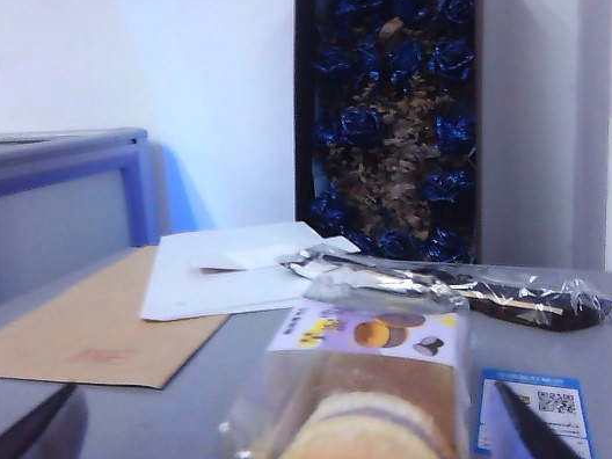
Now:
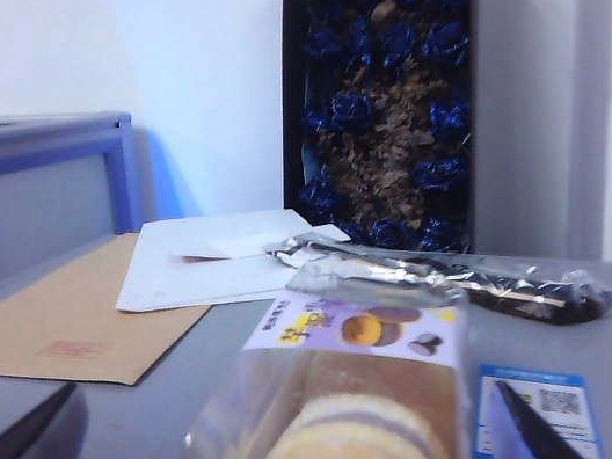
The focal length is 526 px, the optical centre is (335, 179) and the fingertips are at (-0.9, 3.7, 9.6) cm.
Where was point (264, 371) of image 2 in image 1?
[285, 371]
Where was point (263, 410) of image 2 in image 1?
[285, 406]
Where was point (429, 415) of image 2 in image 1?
[432, 410]
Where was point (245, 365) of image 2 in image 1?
[268, 365]
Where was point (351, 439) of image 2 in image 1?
[363, 431]
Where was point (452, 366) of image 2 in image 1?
[453, 366]
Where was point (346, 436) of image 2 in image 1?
[358, 428]
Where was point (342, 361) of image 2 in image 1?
[354, 361]
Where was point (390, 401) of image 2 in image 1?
[397, 397]
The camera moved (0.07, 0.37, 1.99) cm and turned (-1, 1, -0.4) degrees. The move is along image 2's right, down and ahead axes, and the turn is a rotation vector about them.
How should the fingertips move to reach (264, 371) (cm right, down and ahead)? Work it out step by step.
Same point in image 1: (285, 371)
Lens distortion: small
Without the rotation = (285, 371) rotated by (1, -1, 0.4) degrees = (275, 361)
Disparity in x = 275 - 264 = 11 px
Pixels from centre = 275 - 335 = -60 px
Depth = (focal length * move right - pixels from centre * move ahead) / disparity = (526 * 0.07 - (-60) * 1.99) / 11 = (36.82 - (-119.4)) / 11 = 156.22 / 11 = 14.2 cm
Right of the camera = (x - centre x) * depth / focal length = (264 - 335) * 14.2 / 526 = -1.9 cm
Down from the camera = (y - centre y) * depth / focal length = (371 - 179) * 14.2 / 526 = 5.2 cm
Offset = (right, down, depth) - fingertips = (-1.9, 5.2, 14.2) - (-0.9, 3.7, 9.6) = (-1.0, 1.5, 4.6) cm
Would the fingertips close on that exact spot? no
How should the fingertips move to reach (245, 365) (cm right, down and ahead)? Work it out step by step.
Same point in image 1: (268, 365)
Lens distortion: small
Without the rotation = (268, 365) rotated by (1, -1, 0.4) degrees = (258, 355)
Disparity in x = 258 - 245 = 13 px
Pixels from centre = 258 - 335 = -77 px
Depth = (focal length * move right - pixels from centre * move ahead) / disparity = (526 * 0.07 - (-77) * 1.99) / 13 = (36.82 - (-153.23)) / 13 = 190.05 / 13 = 14.6 cm
Right of the camera = (x - centre x) * depth / focal length = (245 - 335) * 14.6 / 526 = -2.5 cm
Down from the camera = (y - centre y) * depth / focal length = (365 - 179) * 14.6 / 526 = 5.2 cm
Offset = (right, down, depth) - fingertips = (-2.5, 5.2, 14.6) - (-0.9, 3.7, 9.6) = (-1.6, 1.5, 5.0) cm
Would the fingertips close on that exact spot? no
